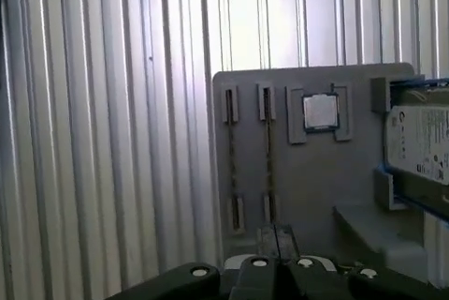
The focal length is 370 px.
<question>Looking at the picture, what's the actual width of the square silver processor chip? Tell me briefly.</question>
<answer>Around 1.3 inches, I'd say.</answer>
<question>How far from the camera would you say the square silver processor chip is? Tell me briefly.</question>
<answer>About 14.3 inches.</answer>
